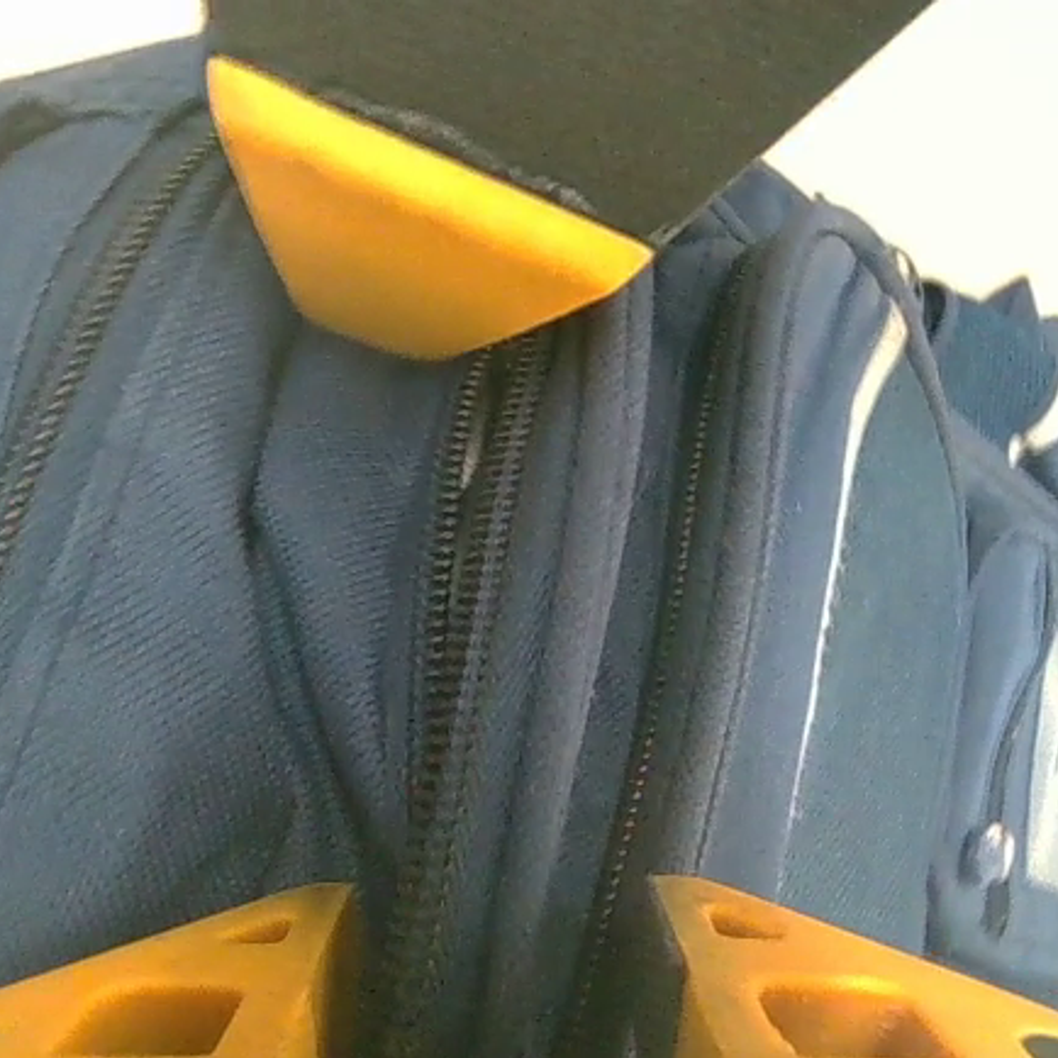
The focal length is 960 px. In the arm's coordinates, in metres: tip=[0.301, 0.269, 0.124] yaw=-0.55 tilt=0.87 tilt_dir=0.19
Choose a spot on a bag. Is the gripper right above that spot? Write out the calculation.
Bag: pixel (157, 603)
Where the gripper would land: (503, 925)
Offset right in the image ~ -0.027 m
Offset up in the image ~ 0.032 m
Image right, in the arm's axes = (cos(yaw), sin(yaw)) = (cos(-0.55), sin(-0.55)) = (0.853, -0.523)
Image up, in the arm's axes = (-sin(yaw), cos(yaw)) = (0.523, 0.853)
Move = offset right * image right + offset up * image up = -0.027 * (0.853, -0.523) + 0.032 * (0.523, 0.853) = (-0.006, 0.041) m
New position = tip + move = (0.301, 0.269) + (-0.006, 0.041) = (0.295, 0.310) m
Length of the move = sqrt((-0.006)**2 + 0.041**2) = 0.041 m
Lined up (within 0.02 m)? 0.041 >= 0.02, so no
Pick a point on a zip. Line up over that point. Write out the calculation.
Zip: pixel (40, 425)
Where the gripper would land: (503, 925)
Offset right in the image ~ -0.036 m
Offset up in the image ~ 0.049 m
Image right, in the arm's axes = (cos(yaw), sin(yaw)) = (cos(-0.55), sin(-0.55)) = (0.853, -0.523)
Image up, in the arm's axes = (-sin(yaw), cos(yaw)) = (0.523, 0.853)
Move = offset right * image right + offset up * image up = -0.036 * (0.853, -0.523) + 0.049 * (0.523, 0.853) = (-0.005, 0.061) m
New position = tip + move = (0.301, 0.269) + (-0.005, 0.061) = (0.296, 0.330) m
Length of the move = sqrt((-0.005)**2 + 0.061**2) = 0.061 m
Lined up already (within 0.02 m)? 0.061 >= 0.02, so no
